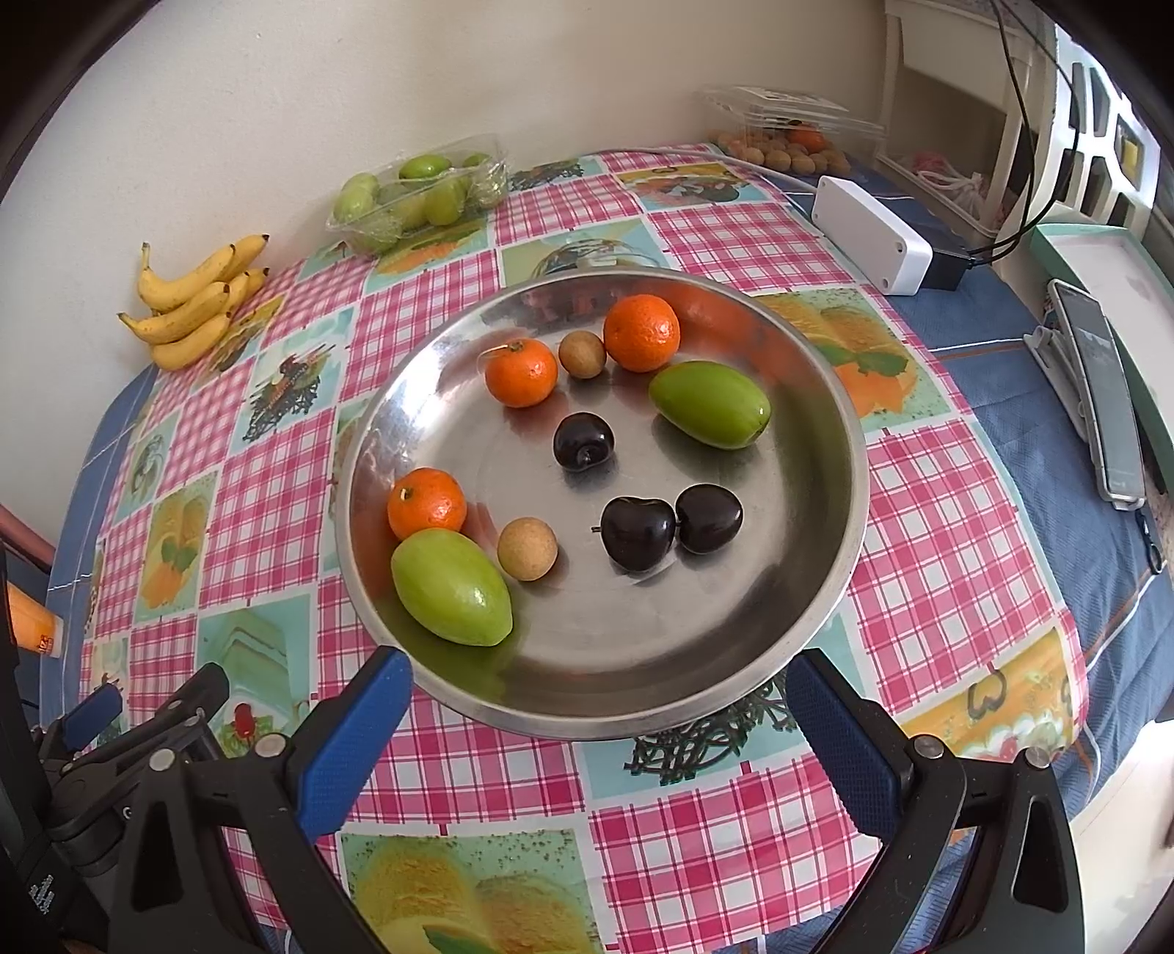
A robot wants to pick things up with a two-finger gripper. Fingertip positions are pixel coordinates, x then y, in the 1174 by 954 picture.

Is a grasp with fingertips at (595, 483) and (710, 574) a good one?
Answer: Yes

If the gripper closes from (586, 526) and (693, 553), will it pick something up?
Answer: Yes

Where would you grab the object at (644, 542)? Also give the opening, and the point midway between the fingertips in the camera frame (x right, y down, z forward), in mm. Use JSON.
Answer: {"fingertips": [[579, 550], [701, 533]], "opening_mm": 50, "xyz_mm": [18, 10, 182]}

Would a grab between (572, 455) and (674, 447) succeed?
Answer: No

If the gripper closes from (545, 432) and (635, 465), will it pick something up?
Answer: Yes

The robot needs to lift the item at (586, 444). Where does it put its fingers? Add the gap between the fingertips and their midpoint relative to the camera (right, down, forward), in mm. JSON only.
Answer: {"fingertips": [[535, 465], [636, 436]], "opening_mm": 49, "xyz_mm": [-4, -31, 207]}

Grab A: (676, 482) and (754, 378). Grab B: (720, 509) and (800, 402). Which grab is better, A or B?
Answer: A

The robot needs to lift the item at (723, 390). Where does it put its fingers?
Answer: [[627, 387], [793, 448]]

